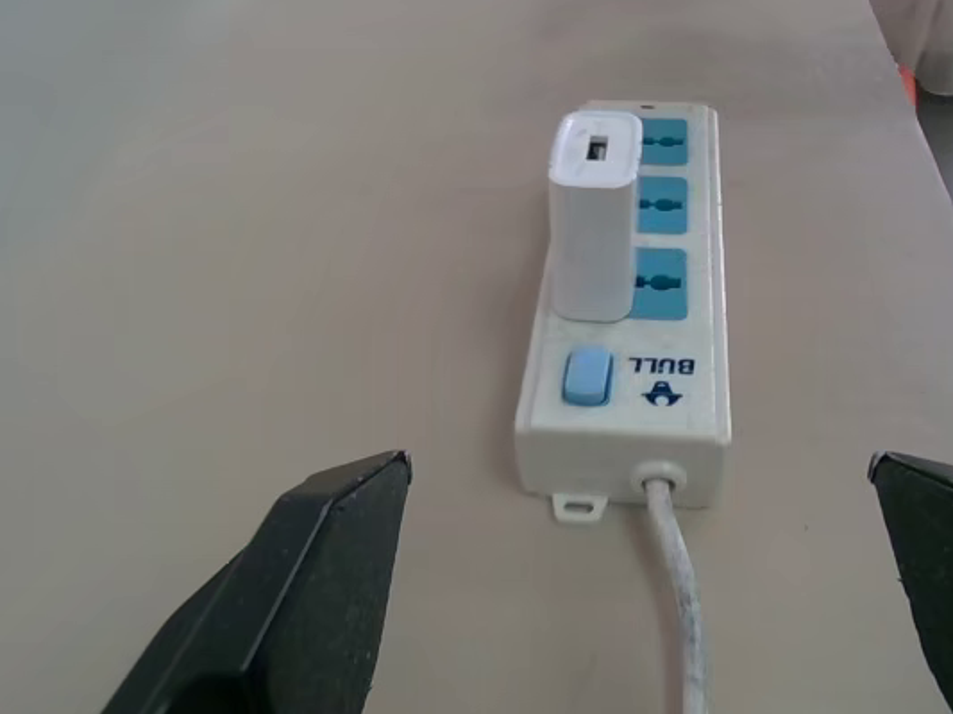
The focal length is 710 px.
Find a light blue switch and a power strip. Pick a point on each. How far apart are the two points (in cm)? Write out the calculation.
Light blue switch: pixel (590, 362), depth ≈ 18.8 cm
Power strip: pixel (626, 401), depth ≈ 18.5 cm
Difference in the image plane ≈ 1.4 cm
Depth difference = 18.8 - 18.5 = 0.3 cm
Straight-line distance = √(difference in the image plane² + depth difference²) = √(1.4² + 0.3²) = 1.4 cm
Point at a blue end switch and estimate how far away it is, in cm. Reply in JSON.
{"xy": [666, 135], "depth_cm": 25.3}
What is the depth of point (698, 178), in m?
0.237
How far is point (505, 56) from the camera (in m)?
0.370
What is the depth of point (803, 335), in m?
0.248
